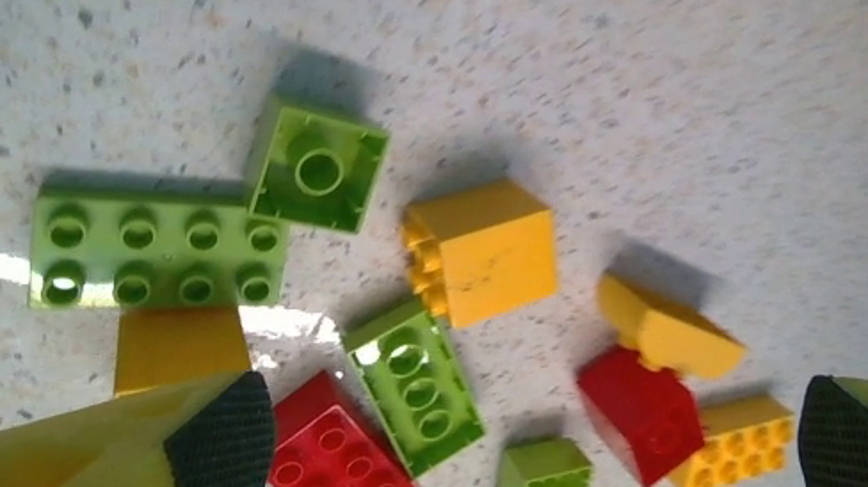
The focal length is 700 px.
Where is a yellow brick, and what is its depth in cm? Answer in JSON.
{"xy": [675, 338], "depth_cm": 26.4}
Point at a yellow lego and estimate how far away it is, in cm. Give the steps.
Location: (481, 244)
Opposite edges: (407, 273), (553, 234)
Span in the image = sqrt((553 - 407)^2 + (273 - 234)^2) = 151 px
Physical span ≈ 5.0 cm
Depth = focal length * physical span / span in the image = 700 * 5.0 / 151 = 23.2 cm
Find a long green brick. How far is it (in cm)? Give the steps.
Location: (402, 352)
Opposite edges: (376, 406), (457, 365)
Span in the image = sqrt((457 - 376)^2 + (406 - 365)^2) = 91 px
Physical span ≈ 3.1 cm
Depth = focal length * physical span / span in the image = 700 * 3.1 / 91 = 23.8 cm
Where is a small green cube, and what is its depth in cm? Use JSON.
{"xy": [545, 475], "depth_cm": 26.7}
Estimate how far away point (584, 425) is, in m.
0.301
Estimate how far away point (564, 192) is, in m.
0.259
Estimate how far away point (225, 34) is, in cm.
19.0
